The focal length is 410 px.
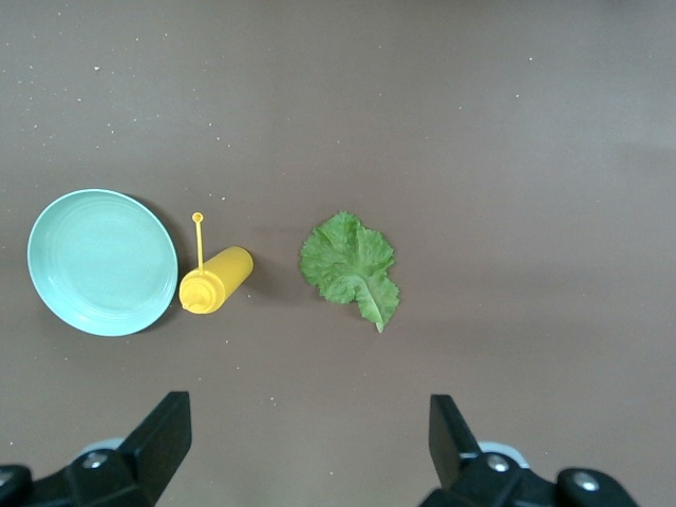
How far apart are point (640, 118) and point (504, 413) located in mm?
439

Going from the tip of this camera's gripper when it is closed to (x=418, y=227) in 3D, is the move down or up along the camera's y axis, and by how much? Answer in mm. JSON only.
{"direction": "up", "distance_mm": 97}

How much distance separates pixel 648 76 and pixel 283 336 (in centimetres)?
58.0

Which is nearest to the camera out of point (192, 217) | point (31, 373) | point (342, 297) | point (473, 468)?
point (473, 468)

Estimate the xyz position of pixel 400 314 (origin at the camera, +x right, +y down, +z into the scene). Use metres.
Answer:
(0.084, 0.082, 0.570)

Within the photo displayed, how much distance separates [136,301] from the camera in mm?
563

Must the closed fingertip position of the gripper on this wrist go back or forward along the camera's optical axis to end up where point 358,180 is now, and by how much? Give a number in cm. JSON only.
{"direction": "forward", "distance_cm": 37.1}

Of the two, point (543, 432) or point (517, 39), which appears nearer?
point (517, 39)

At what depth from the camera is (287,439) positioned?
0.609 metres

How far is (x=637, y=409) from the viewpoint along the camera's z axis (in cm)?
59.3

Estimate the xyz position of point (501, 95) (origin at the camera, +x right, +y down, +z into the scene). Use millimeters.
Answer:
(203, -202, 513)

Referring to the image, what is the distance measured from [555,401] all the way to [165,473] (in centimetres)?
61.1

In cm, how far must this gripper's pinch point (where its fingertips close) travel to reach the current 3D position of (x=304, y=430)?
48.7

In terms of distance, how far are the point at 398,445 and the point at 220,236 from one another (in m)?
0.402

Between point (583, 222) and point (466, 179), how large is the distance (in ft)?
0.558

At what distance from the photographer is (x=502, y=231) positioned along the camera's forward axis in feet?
1.791

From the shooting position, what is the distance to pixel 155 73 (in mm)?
512

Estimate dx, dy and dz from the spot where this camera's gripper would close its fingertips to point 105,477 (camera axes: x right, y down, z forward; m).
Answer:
(-0.047, -0.005, -0.065)

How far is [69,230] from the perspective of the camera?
54.3 cm

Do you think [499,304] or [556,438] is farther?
[556,438]

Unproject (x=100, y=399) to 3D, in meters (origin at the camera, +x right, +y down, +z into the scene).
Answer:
(-0.355, 0.214, 0.600)

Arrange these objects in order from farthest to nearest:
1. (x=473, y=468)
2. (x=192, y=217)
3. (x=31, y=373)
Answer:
(x=31, y=373) → (x=192, y=217) → (x=473, y=468)

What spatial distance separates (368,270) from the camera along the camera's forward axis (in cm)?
54.9

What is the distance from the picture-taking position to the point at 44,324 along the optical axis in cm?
57.9

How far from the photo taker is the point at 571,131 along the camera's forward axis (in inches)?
20.50

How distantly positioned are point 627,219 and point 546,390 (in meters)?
0.263

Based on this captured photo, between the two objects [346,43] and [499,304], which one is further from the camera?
[499,304]
